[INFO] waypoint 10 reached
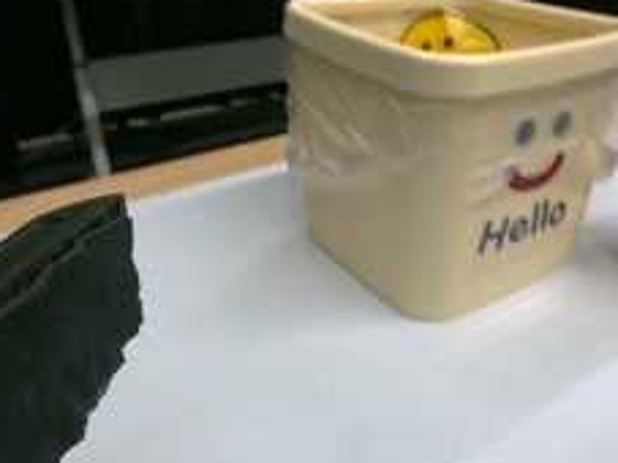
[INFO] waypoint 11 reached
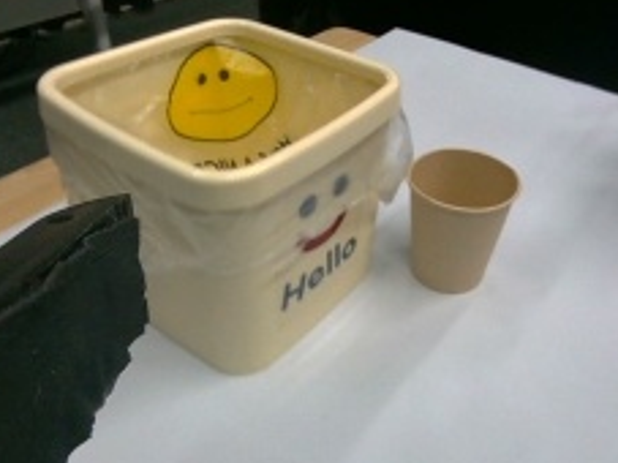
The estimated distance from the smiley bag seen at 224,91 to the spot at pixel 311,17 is 1.375 m.
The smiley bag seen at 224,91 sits 0.422 m from the camera.
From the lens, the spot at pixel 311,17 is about 1.692 m away.
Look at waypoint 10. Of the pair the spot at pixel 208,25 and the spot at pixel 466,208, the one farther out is the spot at pixel 208,25.
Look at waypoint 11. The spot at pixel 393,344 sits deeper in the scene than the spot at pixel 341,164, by 0.060 m.
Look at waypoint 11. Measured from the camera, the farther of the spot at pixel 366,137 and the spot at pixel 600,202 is the spot at pixel 600,202.
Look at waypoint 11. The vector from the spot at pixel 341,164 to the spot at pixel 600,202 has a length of 0.291 m.
